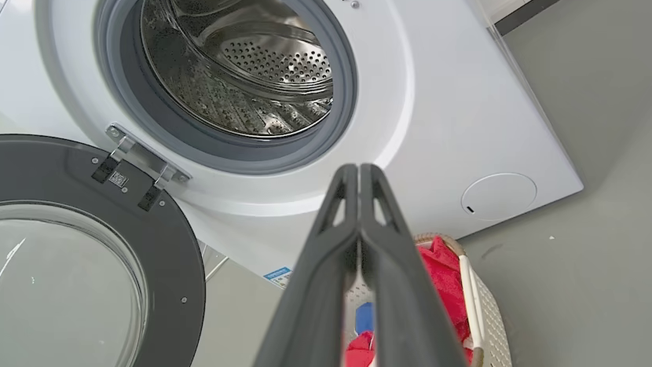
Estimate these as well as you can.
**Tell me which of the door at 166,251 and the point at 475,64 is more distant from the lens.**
The door at 166,251.

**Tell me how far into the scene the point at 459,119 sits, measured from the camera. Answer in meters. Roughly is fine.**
0.49 m.

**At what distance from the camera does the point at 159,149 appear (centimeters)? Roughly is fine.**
62 cm.

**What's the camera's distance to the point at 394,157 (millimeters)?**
551 mm.

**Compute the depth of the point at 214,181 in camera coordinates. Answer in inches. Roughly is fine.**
26 in.

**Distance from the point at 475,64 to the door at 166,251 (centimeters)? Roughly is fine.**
51 cm.

